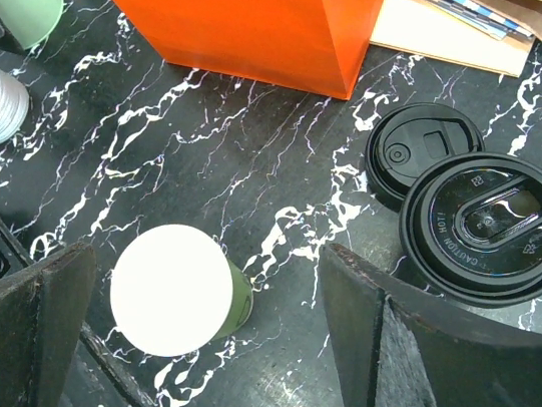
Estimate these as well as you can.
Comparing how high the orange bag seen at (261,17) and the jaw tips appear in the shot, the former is higher.
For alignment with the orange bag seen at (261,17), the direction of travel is right.
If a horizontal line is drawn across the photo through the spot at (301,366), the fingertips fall above it.
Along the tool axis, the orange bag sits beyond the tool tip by 8.7 inches.
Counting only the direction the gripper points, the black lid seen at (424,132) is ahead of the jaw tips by 6.8 inches.
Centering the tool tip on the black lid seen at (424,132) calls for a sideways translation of 6.5 inches right.
